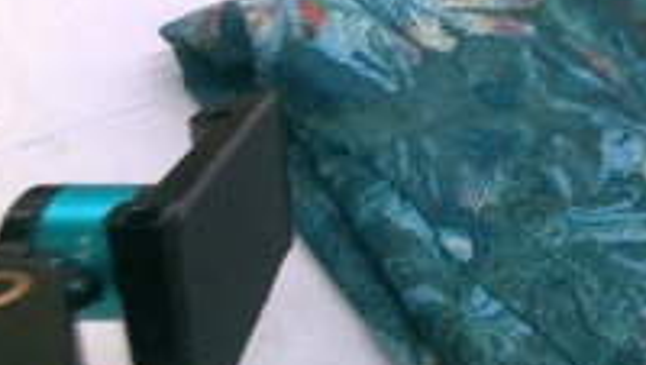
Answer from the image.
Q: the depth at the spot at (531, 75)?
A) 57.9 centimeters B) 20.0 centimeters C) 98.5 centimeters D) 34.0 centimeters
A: B
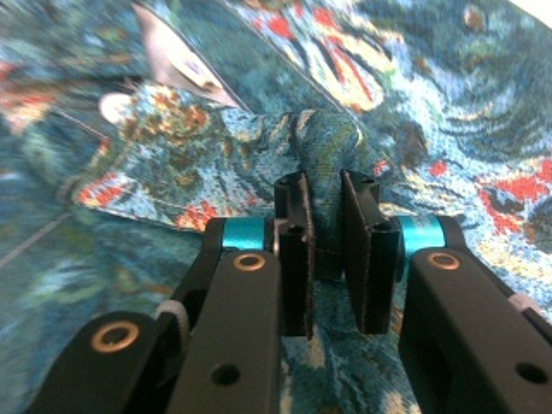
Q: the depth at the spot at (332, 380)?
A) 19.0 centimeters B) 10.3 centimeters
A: B
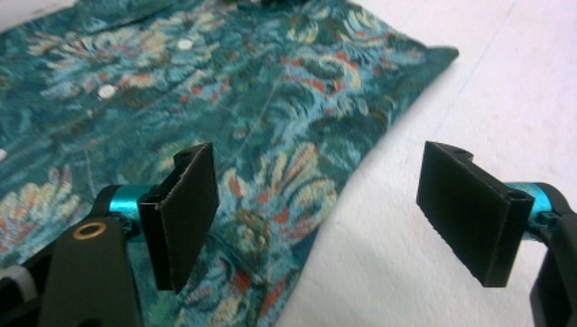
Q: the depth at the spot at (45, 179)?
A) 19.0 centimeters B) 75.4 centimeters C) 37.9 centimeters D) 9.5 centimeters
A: A
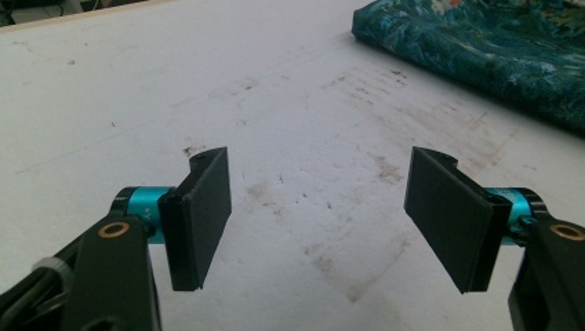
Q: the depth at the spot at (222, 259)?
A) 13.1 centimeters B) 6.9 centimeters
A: A
